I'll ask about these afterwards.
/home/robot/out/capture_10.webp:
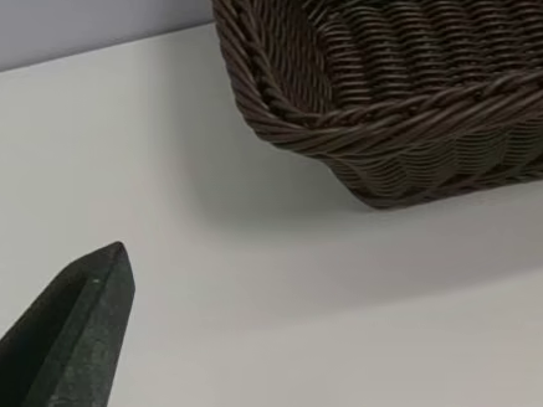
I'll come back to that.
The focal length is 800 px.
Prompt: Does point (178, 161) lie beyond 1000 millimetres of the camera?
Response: no

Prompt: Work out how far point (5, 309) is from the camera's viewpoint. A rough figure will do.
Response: 405 millimetres

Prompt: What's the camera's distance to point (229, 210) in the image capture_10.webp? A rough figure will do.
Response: 408 millimetres

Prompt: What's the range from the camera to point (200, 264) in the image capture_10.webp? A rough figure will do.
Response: 392 millimetres

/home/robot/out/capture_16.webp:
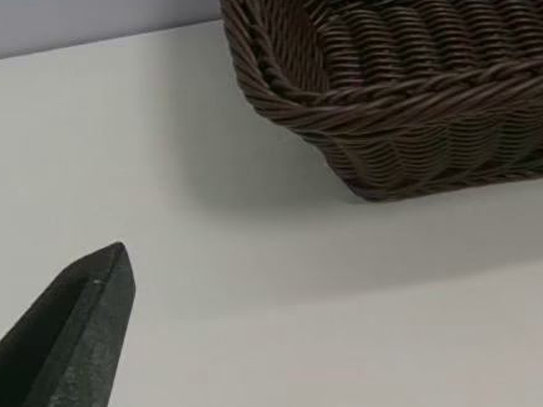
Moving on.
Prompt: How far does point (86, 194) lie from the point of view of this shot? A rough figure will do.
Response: 434 millimetres

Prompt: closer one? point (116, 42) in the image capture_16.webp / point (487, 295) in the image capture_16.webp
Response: point (487, 295) in the image capture_16.webp

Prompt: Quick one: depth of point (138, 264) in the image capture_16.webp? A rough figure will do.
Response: 398 millimetres

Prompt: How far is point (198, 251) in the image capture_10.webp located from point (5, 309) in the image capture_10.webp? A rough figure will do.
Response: 99 millimetres

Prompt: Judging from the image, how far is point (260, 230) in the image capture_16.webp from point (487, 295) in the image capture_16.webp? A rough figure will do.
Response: 116 millimetres

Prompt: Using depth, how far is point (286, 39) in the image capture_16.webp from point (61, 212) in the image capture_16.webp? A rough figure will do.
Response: 147 millimetres

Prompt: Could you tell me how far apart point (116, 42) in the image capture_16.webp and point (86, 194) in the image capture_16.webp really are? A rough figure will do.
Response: 115 millimetres

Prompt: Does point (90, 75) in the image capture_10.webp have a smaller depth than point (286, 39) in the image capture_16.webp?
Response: no

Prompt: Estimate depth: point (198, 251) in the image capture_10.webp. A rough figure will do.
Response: 398 millimetres

